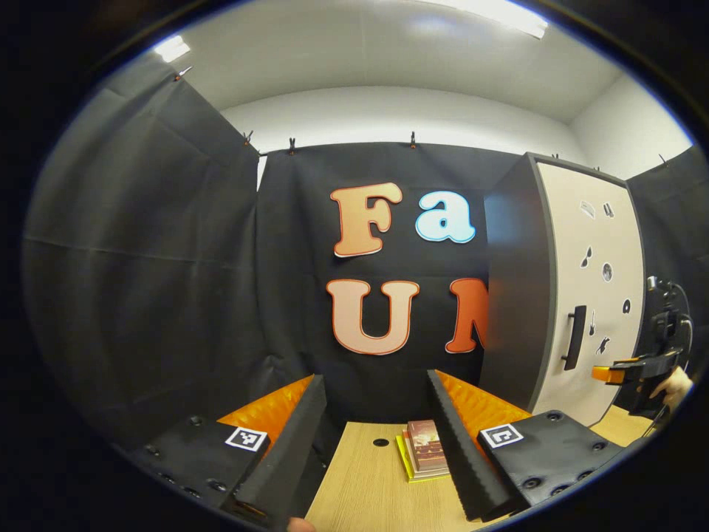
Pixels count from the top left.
**Question:** In three-dimensional space, how far apart are pixel (495, 273) and pixel (320, 255)?
**Answer:** 65.1 centimetres.

**Question:** For this image, is pixel (394, 139) less than 250 centimetres away from the camera?
**Answer:** Yes.

**Question:** In three-dimensional space, how far apart are pixel (395, 189) and pixel (216, 182)?
**Answer:** 71.2 centimetres.

**Question:** From where the camera stands, is pixel (332, 331) or pixel (478, 327) closer?
**Answer:** Pixel (478, 327).

